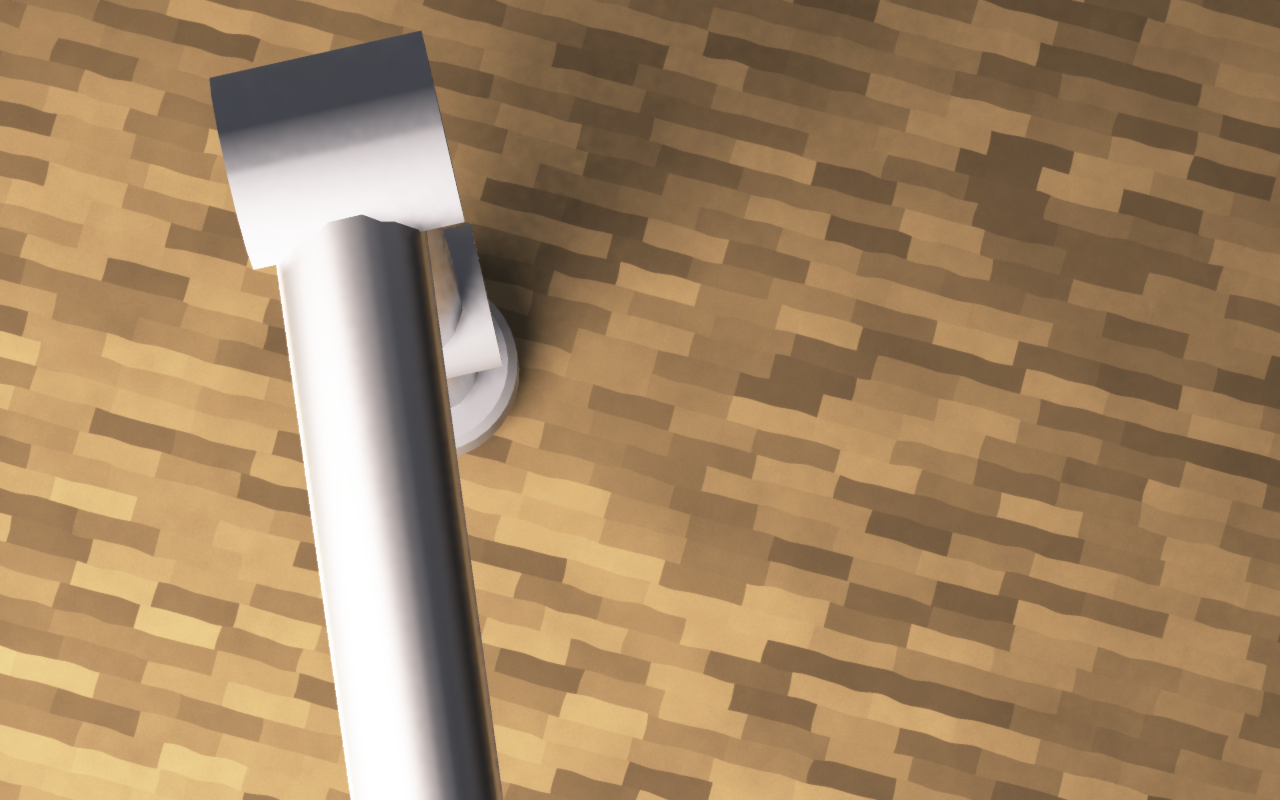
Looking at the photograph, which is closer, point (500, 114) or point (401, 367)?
point (401, 367)

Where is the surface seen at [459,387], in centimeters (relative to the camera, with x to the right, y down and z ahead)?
(-7.8, -0.5, 174.7)

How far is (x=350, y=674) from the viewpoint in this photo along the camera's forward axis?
1.23m

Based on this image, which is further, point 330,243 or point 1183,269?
point 1183,269

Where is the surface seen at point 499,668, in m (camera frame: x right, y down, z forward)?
(-0.063, 0.120, 1.802)

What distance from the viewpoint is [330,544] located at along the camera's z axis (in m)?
1.23

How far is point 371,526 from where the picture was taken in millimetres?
1220

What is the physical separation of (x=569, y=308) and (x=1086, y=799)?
1.047ft

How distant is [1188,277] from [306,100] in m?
0.71

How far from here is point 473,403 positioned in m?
1.78

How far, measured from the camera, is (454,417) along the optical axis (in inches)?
70.18

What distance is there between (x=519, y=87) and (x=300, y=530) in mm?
225

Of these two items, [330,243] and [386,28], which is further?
[386,28]

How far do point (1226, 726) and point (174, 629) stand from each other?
47.1cm

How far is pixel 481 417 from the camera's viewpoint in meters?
1.78

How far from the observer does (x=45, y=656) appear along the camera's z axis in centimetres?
180.4

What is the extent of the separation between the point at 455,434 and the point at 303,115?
590 millimetres

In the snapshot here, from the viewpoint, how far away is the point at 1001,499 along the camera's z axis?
1812 mm

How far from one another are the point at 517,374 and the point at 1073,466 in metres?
0.25

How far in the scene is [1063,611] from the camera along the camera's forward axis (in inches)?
71.05

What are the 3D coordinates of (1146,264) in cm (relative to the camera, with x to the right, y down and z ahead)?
(22.9, -6.1, 182.7)
